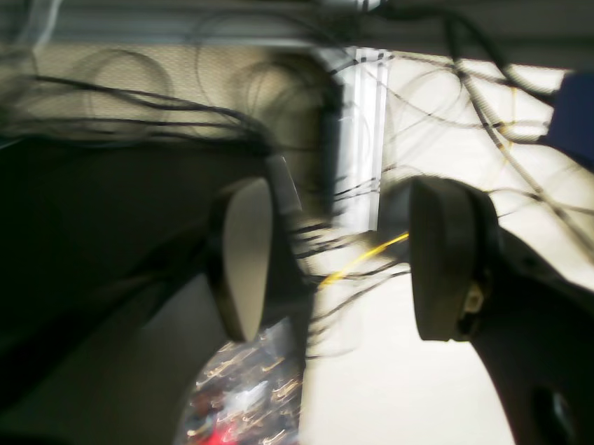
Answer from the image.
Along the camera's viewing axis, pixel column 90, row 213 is 46.0 cm out.
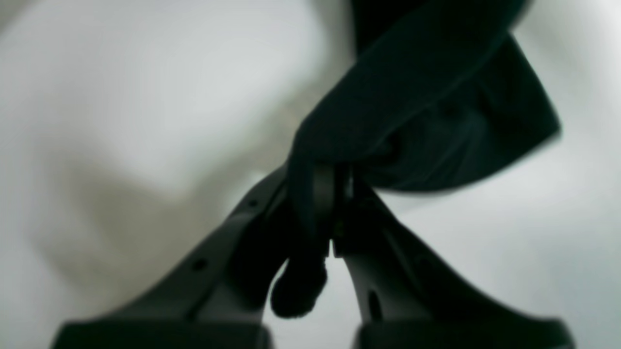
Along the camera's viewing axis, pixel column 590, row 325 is 21.5 cm out.
